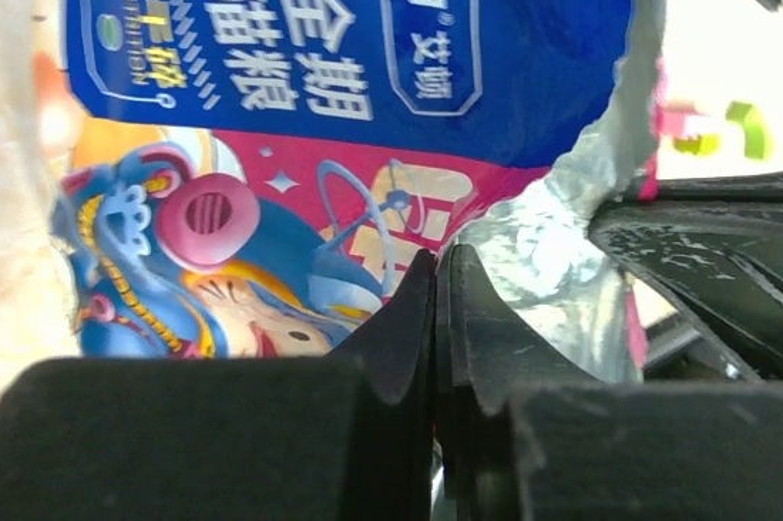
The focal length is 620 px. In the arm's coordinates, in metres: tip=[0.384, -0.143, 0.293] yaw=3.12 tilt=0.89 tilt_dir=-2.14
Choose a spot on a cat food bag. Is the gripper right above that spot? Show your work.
Cat food bag: at (346, 14)
Where the gripper would land: (400, 239)
Gap right in the picture ≈ -0.013 m
Gap up in the picture ≈ 0.059 m
Picture right, in the arm's axes = (cos(yaw), sin(yaw)) = (cos(3.12), sin(3.12)) = (-1.000, 0.022)
Picture up, in the arm's axes = (-sin(yaw), cos(yaw)) = (-0.022, -1.000)
Move = gap right · picture right + gap up · picture up = -0.013 · (-1.000, 0.022) + 0.059 · (-0.022, -1.000) = (0.012, -0.059) m
New position = tip + move = (0.384, -0.143) + (0.012, -0.059) = (0.396, -0.202) m
Distance to move = √(0.012² + (-0.059)²) = 0.060 m
Lined up (within 0.02 m)? 0.060 ≥ 0.02, so no
